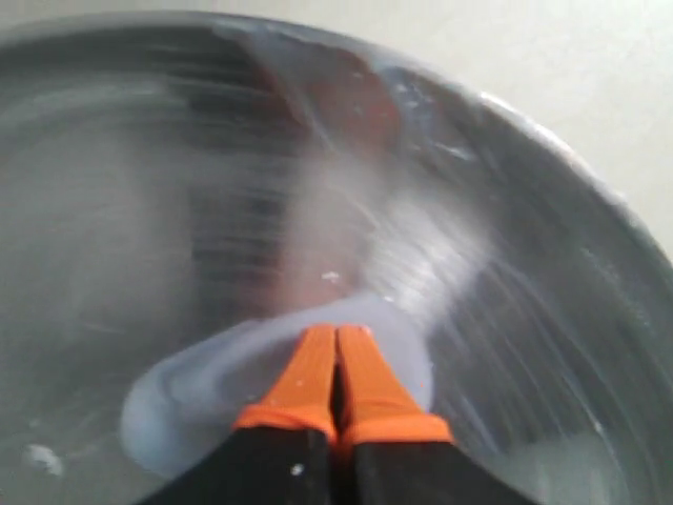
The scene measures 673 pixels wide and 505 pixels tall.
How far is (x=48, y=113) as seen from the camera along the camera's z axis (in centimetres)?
10.3

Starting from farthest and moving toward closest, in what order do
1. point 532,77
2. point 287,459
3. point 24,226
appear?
point 532,77, point 24,226, point 287,459

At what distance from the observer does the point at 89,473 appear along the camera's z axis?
0.380 feet

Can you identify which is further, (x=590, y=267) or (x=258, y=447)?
(x=590, y=267)

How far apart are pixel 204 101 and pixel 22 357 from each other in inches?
2.60

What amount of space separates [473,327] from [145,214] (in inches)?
3.20

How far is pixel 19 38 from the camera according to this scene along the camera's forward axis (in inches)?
3.86

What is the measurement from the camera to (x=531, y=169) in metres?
0.125

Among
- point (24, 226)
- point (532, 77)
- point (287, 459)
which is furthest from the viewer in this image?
point (532, 77)

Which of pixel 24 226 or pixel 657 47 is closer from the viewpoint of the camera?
pixel 24 226

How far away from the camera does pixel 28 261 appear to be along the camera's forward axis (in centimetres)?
10.8

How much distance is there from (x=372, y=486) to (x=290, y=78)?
0.268ft

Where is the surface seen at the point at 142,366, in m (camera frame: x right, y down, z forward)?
(-0.042, 0.030, 0.115)

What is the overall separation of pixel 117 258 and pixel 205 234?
1.9 centimetres

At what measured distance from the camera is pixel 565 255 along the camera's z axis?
128 millimetres

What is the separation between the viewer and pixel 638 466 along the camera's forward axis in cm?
13.8

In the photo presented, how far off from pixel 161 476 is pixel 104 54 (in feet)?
0.301

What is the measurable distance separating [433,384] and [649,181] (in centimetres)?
7.7

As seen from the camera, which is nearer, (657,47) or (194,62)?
(194,62)

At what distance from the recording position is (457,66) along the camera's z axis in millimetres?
123

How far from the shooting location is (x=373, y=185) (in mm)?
119

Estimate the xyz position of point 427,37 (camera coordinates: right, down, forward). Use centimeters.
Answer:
(2.2, -4.5, 12.1)

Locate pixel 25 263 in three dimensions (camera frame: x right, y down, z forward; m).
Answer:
(-0.064, 0.007, 0.108)
